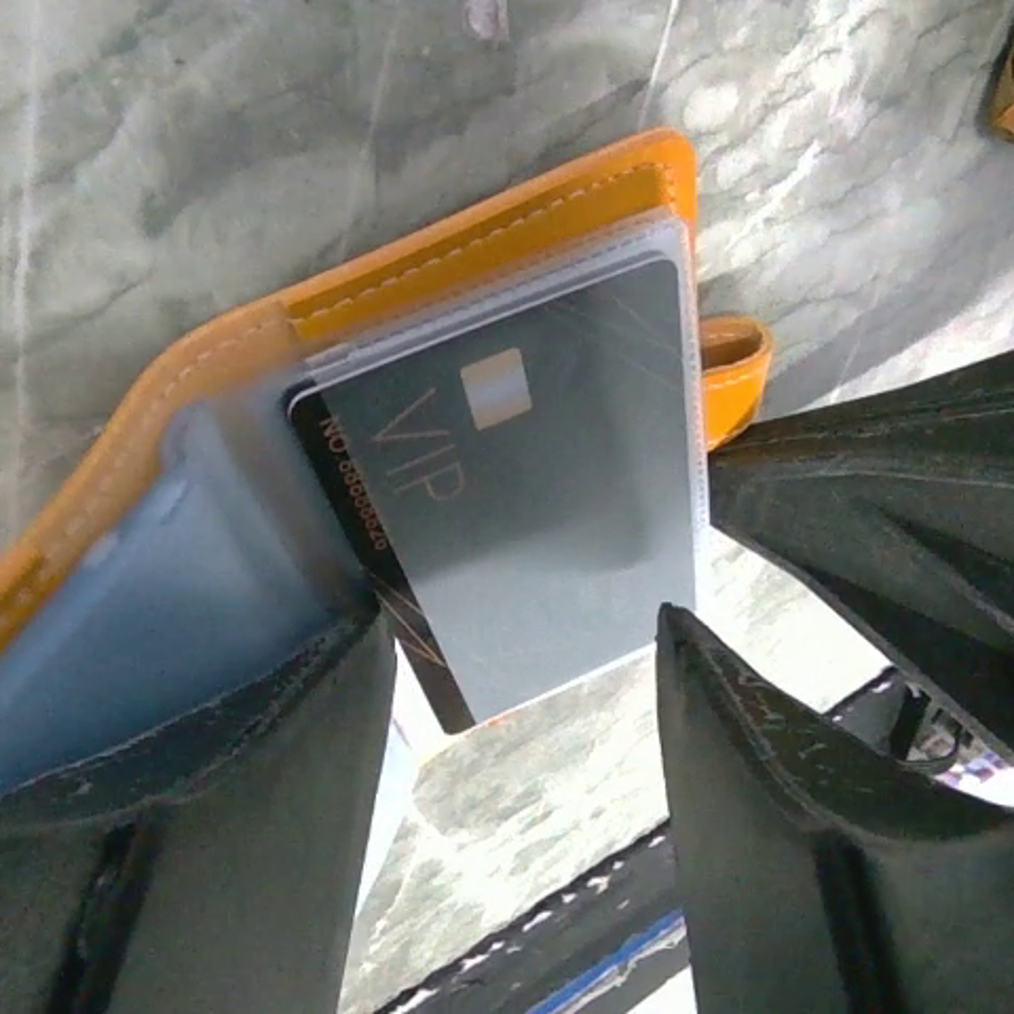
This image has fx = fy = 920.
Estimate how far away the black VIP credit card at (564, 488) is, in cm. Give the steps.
True size ≈ 5.3 cm
Edges: (366, 563), (696, 439)
Apparent size = √((696 - 366)² + (563 - 439)²) = 353 px
Distance = focal length × true size / apparent size = 920 × 5.3 / 353 = 13.8 cm
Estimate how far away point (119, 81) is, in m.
0.090
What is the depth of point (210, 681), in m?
0.121
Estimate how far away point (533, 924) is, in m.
0.261
